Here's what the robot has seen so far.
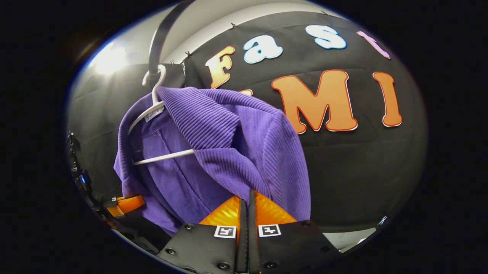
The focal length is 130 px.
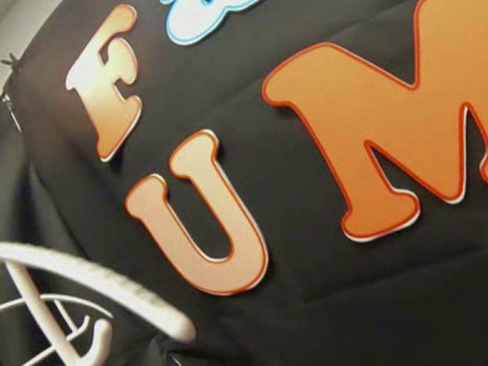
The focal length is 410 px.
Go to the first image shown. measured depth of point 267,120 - 149mm
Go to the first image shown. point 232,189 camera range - 125mm
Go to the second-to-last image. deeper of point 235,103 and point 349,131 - point 349,131
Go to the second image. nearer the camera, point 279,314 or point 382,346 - point 382,346
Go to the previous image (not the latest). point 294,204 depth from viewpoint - 169mm
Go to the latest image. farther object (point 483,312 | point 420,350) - point 420,350
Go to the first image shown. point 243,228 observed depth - 67mm
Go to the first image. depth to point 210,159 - 129mm
